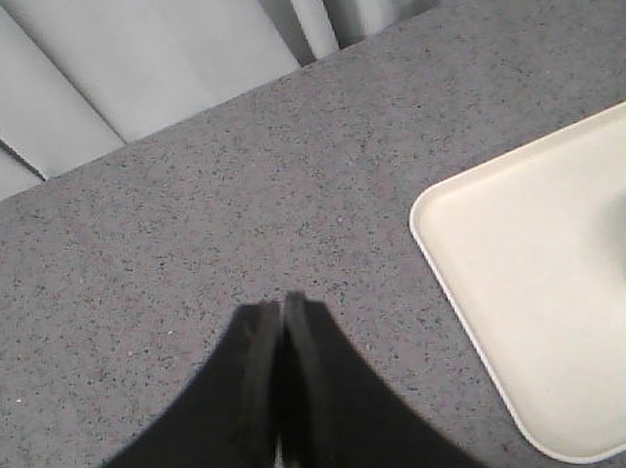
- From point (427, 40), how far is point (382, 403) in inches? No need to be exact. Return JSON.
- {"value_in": 23}
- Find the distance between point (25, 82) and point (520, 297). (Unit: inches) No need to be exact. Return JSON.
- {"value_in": 17}
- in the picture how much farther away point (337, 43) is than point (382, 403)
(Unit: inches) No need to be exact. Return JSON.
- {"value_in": 23}
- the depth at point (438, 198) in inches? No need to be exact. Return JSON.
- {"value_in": 21}
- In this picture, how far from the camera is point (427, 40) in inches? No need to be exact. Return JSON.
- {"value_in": 25}
